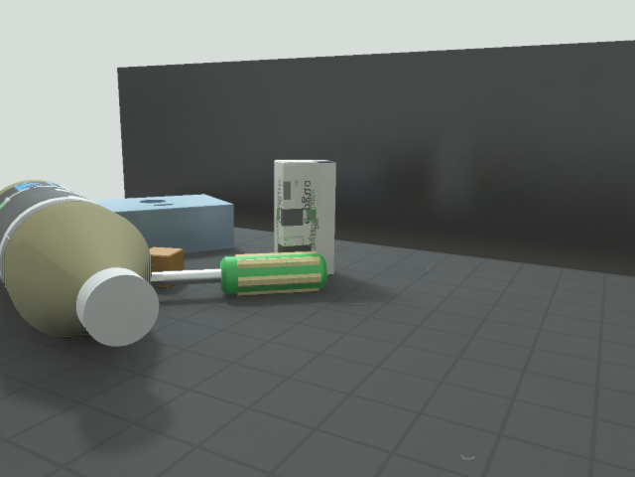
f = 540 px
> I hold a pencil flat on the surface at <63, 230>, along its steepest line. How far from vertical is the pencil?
Approximately 56 deg.
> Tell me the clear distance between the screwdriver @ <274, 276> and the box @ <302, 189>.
Approximately 0.6 in.
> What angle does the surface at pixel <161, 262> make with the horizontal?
Approximately 90 deg.
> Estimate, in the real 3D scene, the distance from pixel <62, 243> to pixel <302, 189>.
Approximately 6.9 in.
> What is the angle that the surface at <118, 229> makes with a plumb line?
Approximately 50 deg.
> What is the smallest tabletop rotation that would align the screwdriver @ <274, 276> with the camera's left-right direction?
Approximately 13 deg.
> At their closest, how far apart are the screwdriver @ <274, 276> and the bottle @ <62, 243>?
Approximately 0.5 in.
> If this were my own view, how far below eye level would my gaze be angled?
Approximately 12 deg.
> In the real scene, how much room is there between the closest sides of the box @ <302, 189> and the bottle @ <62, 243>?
Approximately 4.2 in.
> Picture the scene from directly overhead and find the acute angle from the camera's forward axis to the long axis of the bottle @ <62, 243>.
Approximately 35 deg.
